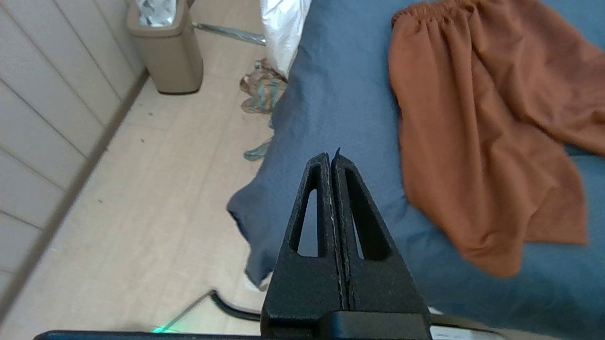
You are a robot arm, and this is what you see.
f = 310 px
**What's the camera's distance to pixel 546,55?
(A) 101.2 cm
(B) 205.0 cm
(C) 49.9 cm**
C

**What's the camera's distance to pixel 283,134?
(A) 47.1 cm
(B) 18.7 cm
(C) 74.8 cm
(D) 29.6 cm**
A

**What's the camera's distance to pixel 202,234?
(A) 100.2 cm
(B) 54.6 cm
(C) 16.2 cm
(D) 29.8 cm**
A

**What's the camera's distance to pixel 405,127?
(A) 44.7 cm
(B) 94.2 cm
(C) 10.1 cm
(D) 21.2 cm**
A

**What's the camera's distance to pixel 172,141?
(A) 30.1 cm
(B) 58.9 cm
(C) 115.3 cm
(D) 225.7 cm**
C

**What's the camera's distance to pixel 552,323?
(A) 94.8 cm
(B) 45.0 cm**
B

